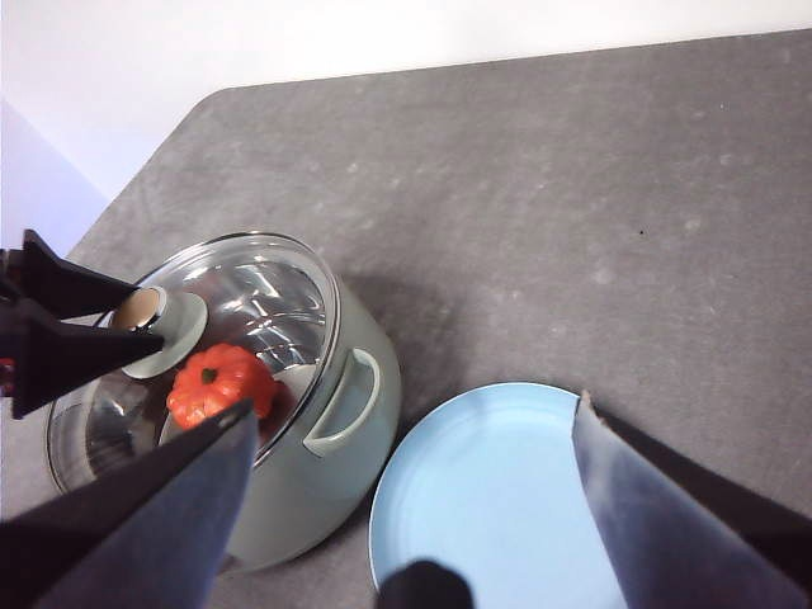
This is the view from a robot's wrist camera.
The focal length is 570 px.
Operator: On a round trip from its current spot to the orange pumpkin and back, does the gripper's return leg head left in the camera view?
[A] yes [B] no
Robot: [B]
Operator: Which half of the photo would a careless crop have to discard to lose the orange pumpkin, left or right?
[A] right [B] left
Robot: [B]
